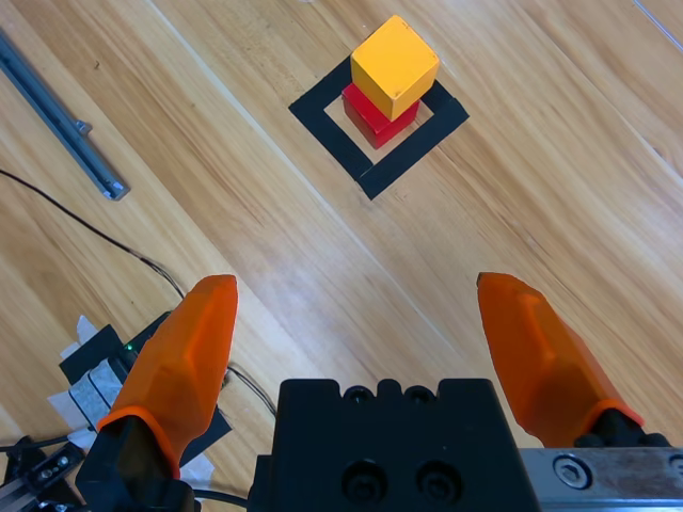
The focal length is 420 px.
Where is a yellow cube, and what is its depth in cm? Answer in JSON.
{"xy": [395, 66], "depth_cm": 25.5}
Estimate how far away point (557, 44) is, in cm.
32.6
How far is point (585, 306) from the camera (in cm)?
32.0
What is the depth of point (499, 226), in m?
0.33
